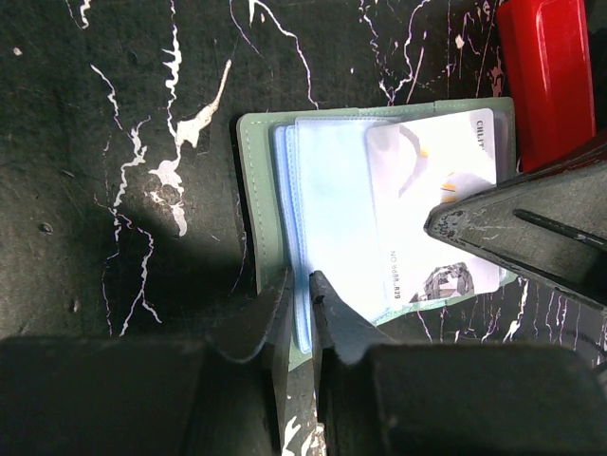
[request] Is pixel (110,80) or pixel (535,310) the nearer one? Reply in plain English.
[reply] The closer one is pixel (110,80).
[request] distance camera pixel (243,323)
(Unit: m) Reply in plain English.
[reply] I'd say 0.090 meters.
[request] Depth of pixel (457,252) from the viewer? (Unit: m) Reply in plain English.
[reply] That's 0.175 meters.
[request] From pixel (577,144), how far is pixel (457,252)? (Unit: m) Reply in plain English.
[reply] Around 0.090 meters.
[request] What is the distance between the camera and pixel (577,144)? (Unit: m) Reply in plain English.
[reply] Pixel (577,144) sits about 0.190 meters away.
[request] how far away is pixel (429,140) from the camera in this shot
(Unit: m) Reply in plain English.
[reply] Roughly 0.168 meters.
[request] please estimate depth for pixel (297,282)
(Unit: m) Reply in plain English.
[reply] Pixel (297,282) sits about 0.151 meters away.
